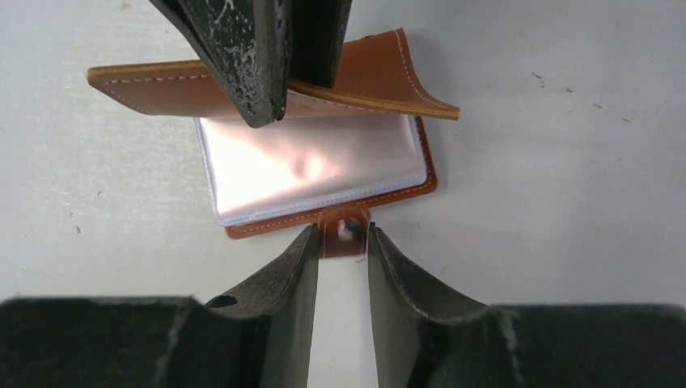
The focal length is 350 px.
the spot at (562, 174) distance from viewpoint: 0.16 m
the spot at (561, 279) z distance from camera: 0.17 m
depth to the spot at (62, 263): 0.19 m
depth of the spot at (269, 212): 0.16 m
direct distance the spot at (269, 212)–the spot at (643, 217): 0.18 m
